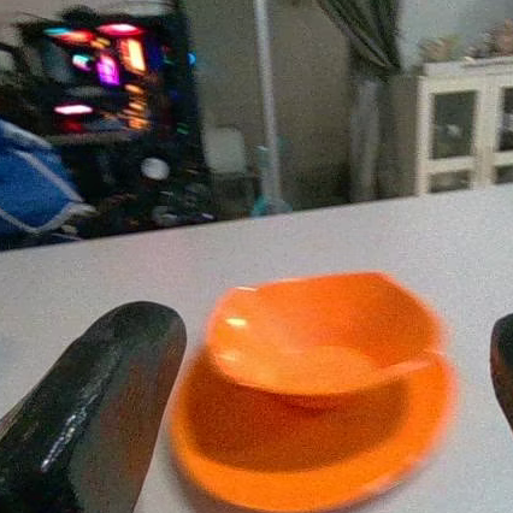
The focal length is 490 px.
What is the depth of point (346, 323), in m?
0.431
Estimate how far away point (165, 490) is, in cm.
30.1
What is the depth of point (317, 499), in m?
0.278
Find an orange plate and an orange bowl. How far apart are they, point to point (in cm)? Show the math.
Orange plate: pixel (281, 467), depth ~ 30.4 cm
Orange bowl: pixel (320, 338), depth ~ 42.9 cm
Offset in the image plane ~ 7.3 cm
Depth offset = 42.9 - 30.4 = 12.5 cm
Total distance = sqrt(offset in the image plane**2 + depth offset**2) = sqrt(7.3**2 + 12.5**2) = 14.5 cm
